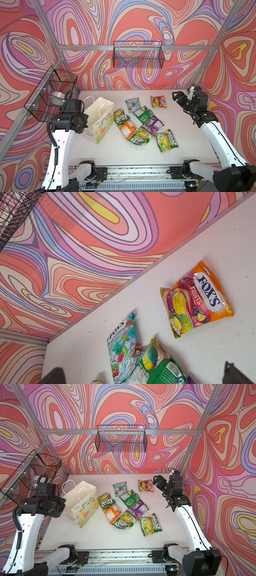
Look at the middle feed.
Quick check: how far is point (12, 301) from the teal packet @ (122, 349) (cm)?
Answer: Approx. 51.0 cm
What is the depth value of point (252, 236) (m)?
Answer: Approx. 0.363 m
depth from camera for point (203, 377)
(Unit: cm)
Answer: Approx. 34.2 cm
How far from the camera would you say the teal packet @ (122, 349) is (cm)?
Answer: Approx. 47.4 cm
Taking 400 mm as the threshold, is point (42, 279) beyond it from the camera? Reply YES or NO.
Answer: YES
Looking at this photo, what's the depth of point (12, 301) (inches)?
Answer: Approx. 27.9 in
